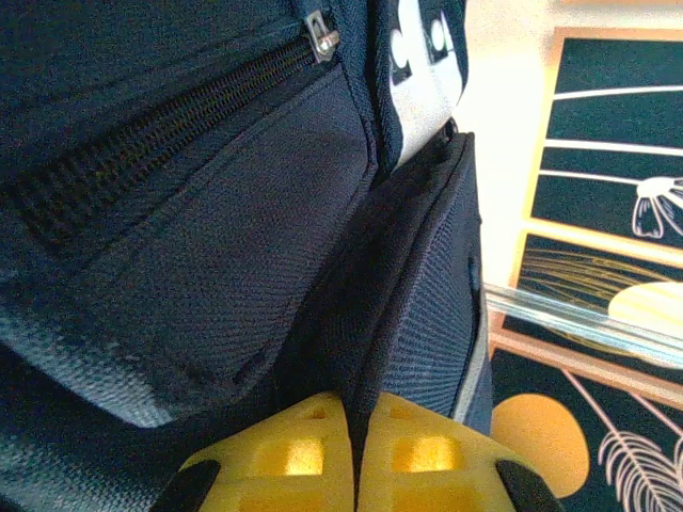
In camera coordinates, point column 60, row 345 has a depth of 6 cm.
Point column 567, row 57 has a depth from the camera of 44 cm.
Measured in 3D, the distance from point column 347, row 356 to point column 656, row 202 is 61 cm.
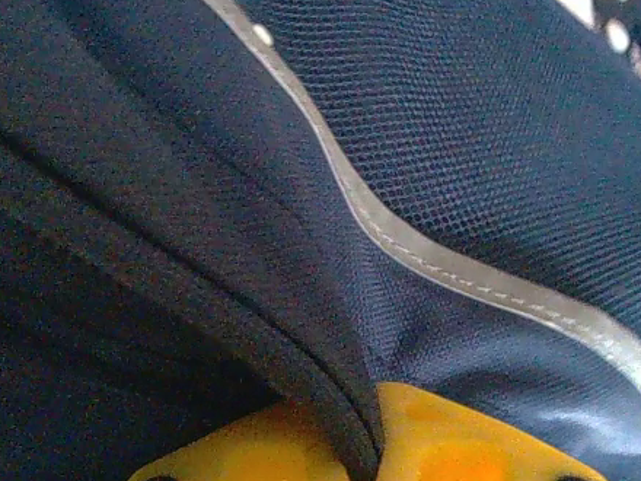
In camera coordinates, point column 347, row 385 has a depth of 8 cm.
Point column 449, row 328 has a depth from the camera of 12 cm.
Measured in 3D, the distance from point column 449, row 328 to point column 429, row 449 is 5 cm.
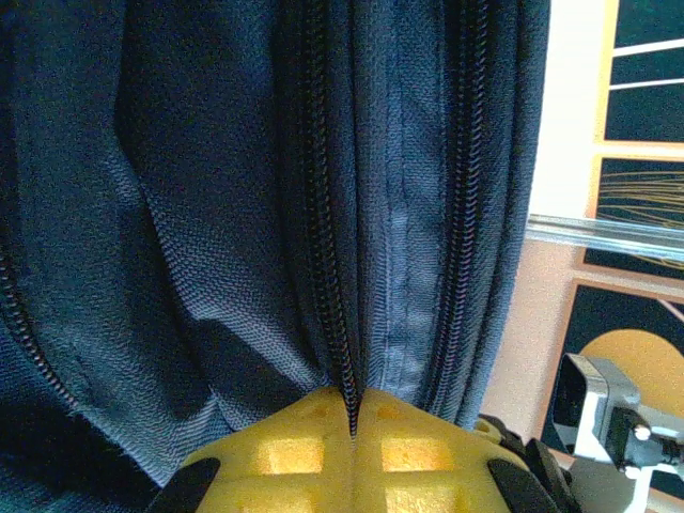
In camera coordinates, point column 545, row 313 has a depth of 81 cm.
Point column 296, row 308 has a depth from the camera of 9 cm.
Measured in 3D, the distance from point column 545, row 313 to point column 250, row 384 is 84 cm.
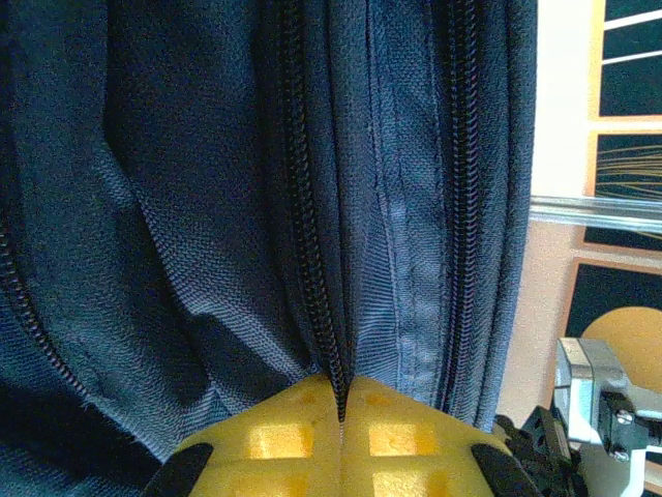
In camera coordinates, point column 239, row 197 has a depth of 8 cm.
Point column 353, row 114 has a depth from the camera of 8 cm.
Measured in 3D, the distance from point column 93, row 215 to point column 168, row 368 is 3 cm.
